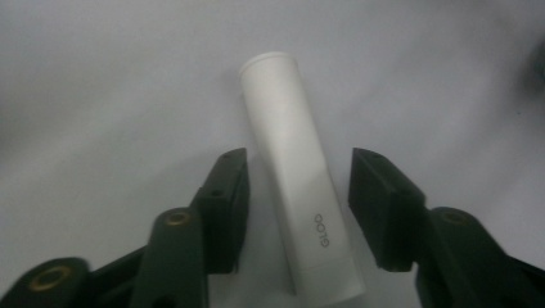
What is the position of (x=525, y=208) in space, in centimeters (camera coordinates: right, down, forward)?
(11.9, 2.6, 13.1)

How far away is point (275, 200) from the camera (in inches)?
4.11

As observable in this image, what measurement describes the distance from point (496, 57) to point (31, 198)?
0.234 m

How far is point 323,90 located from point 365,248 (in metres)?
0.073

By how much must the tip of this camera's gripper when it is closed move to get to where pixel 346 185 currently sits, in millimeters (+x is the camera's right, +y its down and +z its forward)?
(22, 6, 6)

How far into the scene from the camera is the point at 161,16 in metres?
0.131

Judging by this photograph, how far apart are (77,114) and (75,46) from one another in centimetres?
3.3

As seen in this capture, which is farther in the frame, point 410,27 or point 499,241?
point 410,27

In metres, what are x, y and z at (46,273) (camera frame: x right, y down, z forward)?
(-0.043, 0.023, 0.052)

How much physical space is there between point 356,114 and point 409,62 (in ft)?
0.156

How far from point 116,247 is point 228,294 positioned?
0.043 m

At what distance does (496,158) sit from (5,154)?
0.693 feet

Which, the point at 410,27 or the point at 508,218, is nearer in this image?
the point at 508,218

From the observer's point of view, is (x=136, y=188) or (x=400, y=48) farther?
(x=400, y=48)

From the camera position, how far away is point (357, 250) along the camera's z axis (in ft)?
0.366

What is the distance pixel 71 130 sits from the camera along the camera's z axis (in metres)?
0.107

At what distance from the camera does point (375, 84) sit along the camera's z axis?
13.9 cm

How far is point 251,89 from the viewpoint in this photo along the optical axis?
0.346 ft

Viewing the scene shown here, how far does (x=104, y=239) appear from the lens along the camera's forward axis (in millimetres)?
97

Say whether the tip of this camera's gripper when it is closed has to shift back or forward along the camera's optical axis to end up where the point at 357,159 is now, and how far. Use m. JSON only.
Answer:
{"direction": "back", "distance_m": 0.023}

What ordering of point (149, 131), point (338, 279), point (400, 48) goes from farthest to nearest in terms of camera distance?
point (400, 48), point (149, 131), point (338, 279)

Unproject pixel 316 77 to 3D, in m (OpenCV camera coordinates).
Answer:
(0.021, -0.037, 0.134)

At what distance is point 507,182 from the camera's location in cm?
13.4

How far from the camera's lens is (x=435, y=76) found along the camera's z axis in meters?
0.147

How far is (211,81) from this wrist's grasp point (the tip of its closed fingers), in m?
0.055

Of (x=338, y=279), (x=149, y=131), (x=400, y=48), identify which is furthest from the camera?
(x=400, y=48)

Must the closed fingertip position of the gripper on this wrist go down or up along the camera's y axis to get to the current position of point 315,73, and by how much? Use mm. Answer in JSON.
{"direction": "up", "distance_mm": 46}
